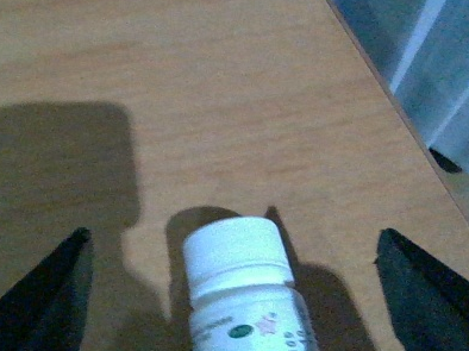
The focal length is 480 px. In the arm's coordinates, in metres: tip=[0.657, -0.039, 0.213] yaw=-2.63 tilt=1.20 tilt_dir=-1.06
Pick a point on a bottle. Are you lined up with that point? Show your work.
Bottle: at (246, 326)
Going straight down, the gripper lands at: (224, 288)
Offset right in the picture ≈ 0.005 m
Offset up in the picture ≈ -0.010 m
Picture right, in the arm's axes = (cos(yaw), sin(yaw)) = (cos(-2.63), sin(-2.63)) = (-0.872, -0.490)
Picture up, in the arm's axes = (-sin(yaw), cos(yaw)) = (0.490, -0.872)
Move = offset right · picture right + offset up · picture up = 0.005 · (-0.872, -0.490) + (-0.010) · (0.490, -0.872) = (-0.009, 0.006) m
New position = tip + move = (0.657, -0.039) + (-0.009, 0.006) = (0.648, -0.033) m
Length of the move = √((-0.009)² + 0.006²) = 0.011 m
Lined up (within 0.02 m)? 0.011 < 0.02, so yes
